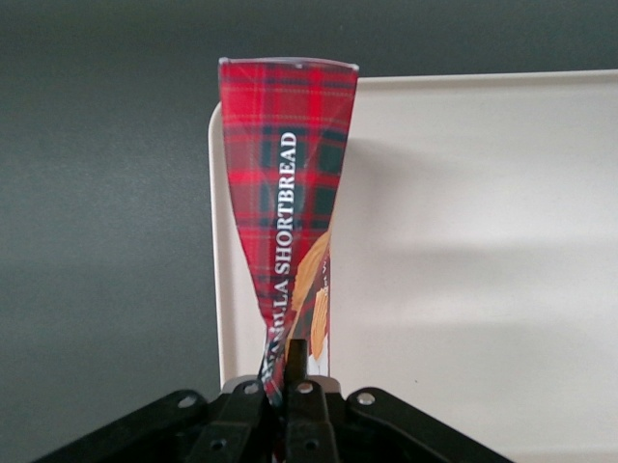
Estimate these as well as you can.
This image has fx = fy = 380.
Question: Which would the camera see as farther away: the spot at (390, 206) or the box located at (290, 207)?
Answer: spot at (390, 206)

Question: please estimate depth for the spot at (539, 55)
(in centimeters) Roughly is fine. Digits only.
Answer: 25

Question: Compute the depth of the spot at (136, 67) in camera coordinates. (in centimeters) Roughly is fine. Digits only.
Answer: 25

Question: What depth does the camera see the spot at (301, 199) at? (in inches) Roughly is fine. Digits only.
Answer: 5

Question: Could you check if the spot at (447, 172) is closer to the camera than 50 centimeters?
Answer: Yes.

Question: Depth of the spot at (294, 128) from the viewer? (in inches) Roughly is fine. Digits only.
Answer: 5

